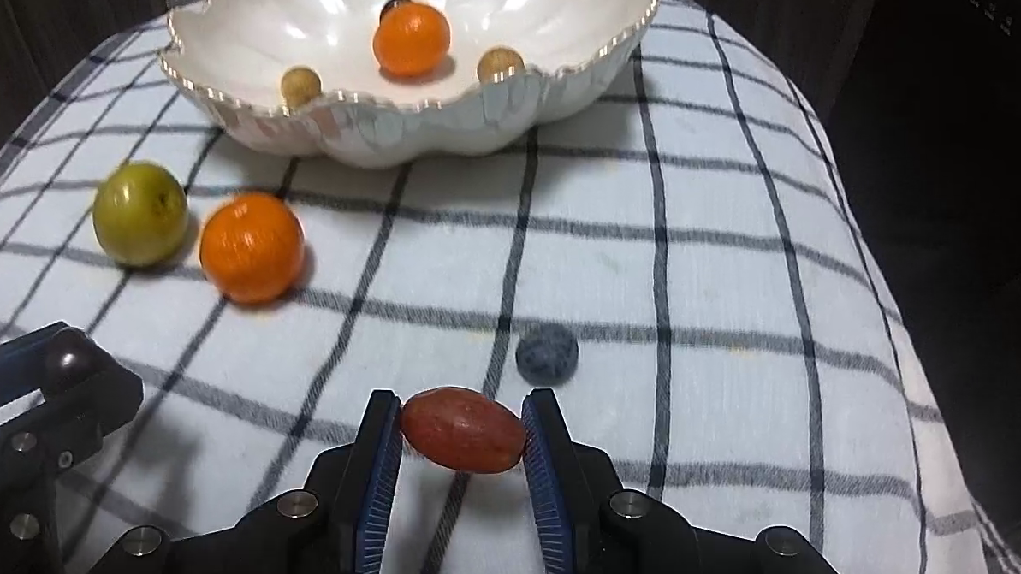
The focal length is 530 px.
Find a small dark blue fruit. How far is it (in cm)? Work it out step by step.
Pixel: (547, 352)
Endpoints: (515, 355), (578, 355)
Apparent size = 578 - 515 = 63 px
True size ≈ 2.2 cm
Depth = focal length · true size / apparent size = 530 · 2.2 / 63 = 18.5 cm
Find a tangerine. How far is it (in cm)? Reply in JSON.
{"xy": [252, 248], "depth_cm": 19.1}
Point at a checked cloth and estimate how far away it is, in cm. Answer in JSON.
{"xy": [751, 379], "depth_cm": 17.1}
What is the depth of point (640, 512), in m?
0.07
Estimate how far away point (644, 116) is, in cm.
27.7
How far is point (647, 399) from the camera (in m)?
0.17
